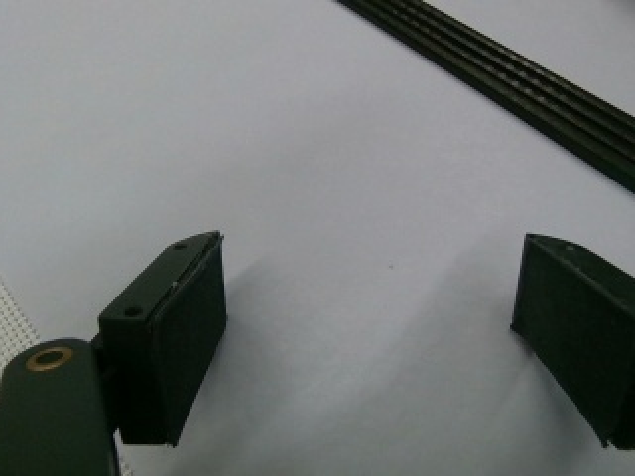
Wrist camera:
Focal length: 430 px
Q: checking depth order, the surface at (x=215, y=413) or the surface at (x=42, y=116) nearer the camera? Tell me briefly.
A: It's the surface at (x=215, y=413).
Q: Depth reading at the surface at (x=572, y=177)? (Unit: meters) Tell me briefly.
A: The depth is 0.121 m.
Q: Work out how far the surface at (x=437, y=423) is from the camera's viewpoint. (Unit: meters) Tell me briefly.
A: Maybe 0.092 m.
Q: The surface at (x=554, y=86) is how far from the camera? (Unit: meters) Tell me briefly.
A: 0.134 m or so.
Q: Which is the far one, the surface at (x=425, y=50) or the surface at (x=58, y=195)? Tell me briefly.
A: The surface at (x=425, y=50) is more distant.
